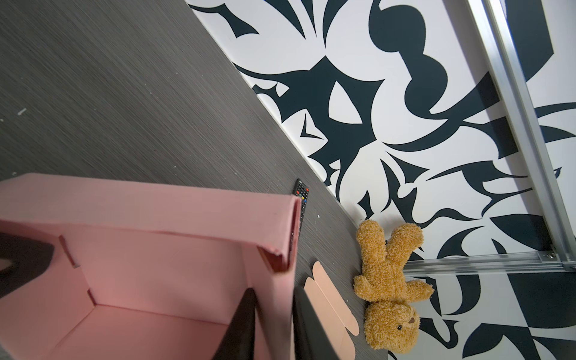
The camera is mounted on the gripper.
If a rail moved the gripper sideways until it reached the tan cardboard blank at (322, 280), would it carry the gripper left or right in the camera image? Right.
Reading the photo row by row from the bottom, which of the tan cardboard blank or the black remote would you reach first? The tan cardboard blank.
Scanning upward from the bottom edge of the image, which of the tan cardboard blank or the black remote do you hit first? The tan cardboard blank.
